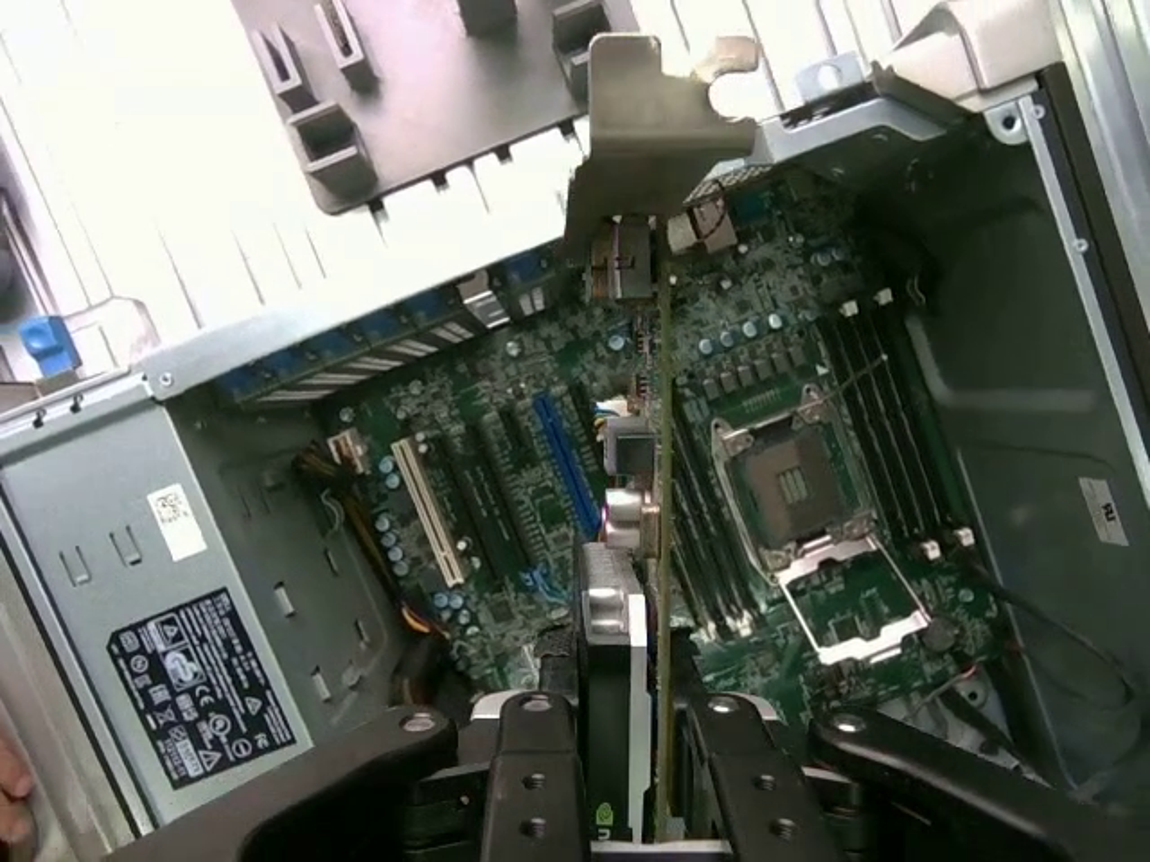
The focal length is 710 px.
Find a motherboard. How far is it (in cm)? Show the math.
Pixel: (816, 494)
Endpoints: (386, 558), (931, 411)
Apparent size = √((931 − 386)² + (558 − 411)²) = 564 px
Real size ≈ 32.1 cm
Distance = focal length × real size / apparent size = 710 × 32.1 / 564 = 40.4 cm
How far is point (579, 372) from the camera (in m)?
0.399
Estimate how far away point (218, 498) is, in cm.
26.4
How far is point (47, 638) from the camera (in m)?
0.254
